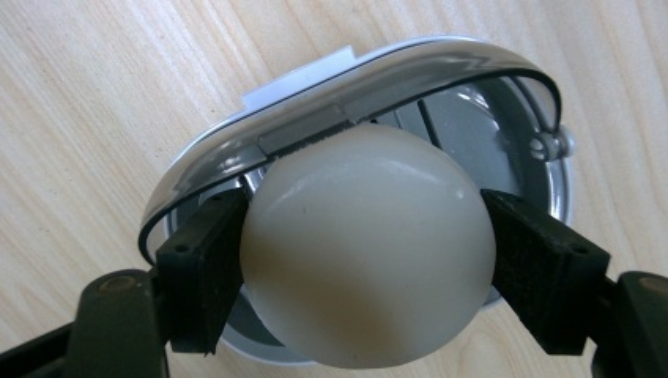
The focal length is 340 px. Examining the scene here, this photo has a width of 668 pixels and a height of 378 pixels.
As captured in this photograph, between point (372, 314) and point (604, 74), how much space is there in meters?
0.137

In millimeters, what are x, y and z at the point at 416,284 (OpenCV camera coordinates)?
(19, 21, 75)

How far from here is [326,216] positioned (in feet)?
0.233

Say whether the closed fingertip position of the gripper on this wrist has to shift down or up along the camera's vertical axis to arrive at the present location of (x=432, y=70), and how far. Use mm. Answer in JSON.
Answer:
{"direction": "up", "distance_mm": 42}

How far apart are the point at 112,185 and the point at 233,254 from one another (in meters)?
0.104

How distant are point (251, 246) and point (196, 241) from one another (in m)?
0.013

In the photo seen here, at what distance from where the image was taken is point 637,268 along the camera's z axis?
164 millimetres

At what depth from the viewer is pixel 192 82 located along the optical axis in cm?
13.9

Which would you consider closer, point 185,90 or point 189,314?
point 189,314

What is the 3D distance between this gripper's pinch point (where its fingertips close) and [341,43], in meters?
0.069

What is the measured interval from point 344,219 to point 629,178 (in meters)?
0.151

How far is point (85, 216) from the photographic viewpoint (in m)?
0.158

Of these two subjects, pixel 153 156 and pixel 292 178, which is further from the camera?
pixel 153 156

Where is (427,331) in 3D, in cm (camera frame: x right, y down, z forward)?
(2.2, 3.3, 7.9)

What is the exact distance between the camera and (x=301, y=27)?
0.431 ft

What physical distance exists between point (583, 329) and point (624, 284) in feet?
0.046

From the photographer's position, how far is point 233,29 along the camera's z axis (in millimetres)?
132

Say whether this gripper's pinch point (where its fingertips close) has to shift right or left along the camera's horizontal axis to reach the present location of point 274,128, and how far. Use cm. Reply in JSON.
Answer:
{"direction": "left", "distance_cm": 2.6}

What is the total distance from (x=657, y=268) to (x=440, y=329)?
0.514ft

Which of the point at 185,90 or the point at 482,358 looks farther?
the point at 482,358

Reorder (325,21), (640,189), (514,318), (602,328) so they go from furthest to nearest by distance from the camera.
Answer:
(514,318), (640,189), (325,21), (602,328)

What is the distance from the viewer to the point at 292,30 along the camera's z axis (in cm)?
13.2

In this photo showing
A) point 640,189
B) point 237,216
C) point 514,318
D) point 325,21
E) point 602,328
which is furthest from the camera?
point 514,318

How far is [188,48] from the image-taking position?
134 mm

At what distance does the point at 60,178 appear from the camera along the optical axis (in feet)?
0.499

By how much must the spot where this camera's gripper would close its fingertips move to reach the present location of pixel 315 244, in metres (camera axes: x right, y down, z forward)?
(-0.013, 0.004, -0.039)

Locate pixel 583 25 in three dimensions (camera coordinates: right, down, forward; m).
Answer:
(0.096, -0.063, 0.130)
